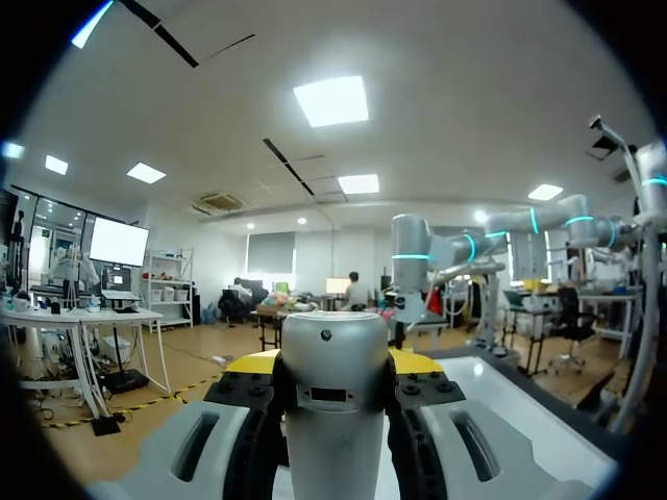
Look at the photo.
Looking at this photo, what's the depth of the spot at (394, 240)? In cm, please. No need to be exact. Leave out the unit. 58
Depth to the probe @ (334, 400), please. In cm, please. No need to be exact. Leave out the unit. 7
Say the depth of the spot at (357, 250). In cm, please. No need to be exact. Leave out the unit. 510
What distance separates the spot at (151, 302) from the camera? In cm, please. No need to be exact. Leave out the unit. 295
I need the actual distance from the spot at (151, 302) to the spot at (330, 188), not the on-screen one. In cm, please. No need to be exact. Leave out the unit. 397
